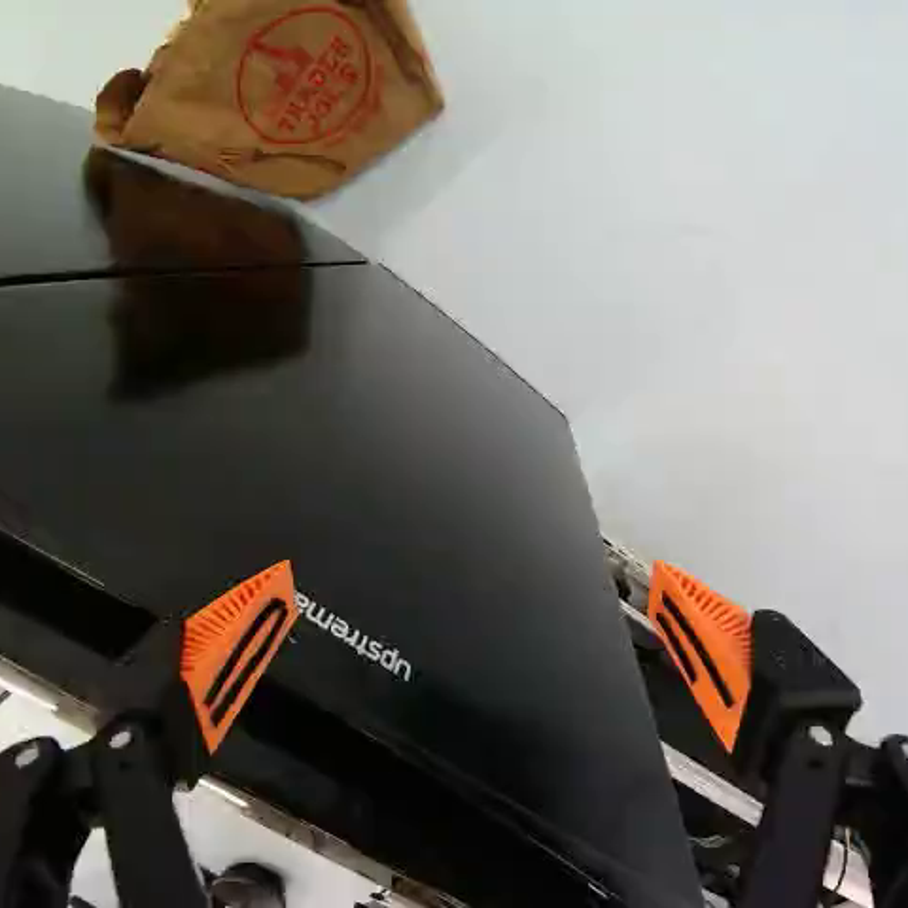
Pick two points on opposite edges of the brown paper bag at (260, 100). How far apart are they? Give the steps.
Real size ≈ 45.2 cm
Edge pixels: (99, 100), (441, 100)
Size in the image = 441 - 99 = 342 px
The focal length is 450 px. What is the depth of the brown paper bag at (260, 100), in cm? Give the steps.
Distance = focal length * real size / size in the image = 450 * 45.2 / 342 = 59.5 cm
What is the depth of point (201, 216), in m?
0.50
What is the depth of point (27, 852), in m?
0.08
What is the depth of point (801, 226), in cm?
75.2
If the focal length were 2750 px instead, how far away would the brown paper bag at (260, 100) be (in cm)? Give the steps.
Distance = focal length * real size / size in the image = 2750 * 45.2 / 342 = 363.5 cm
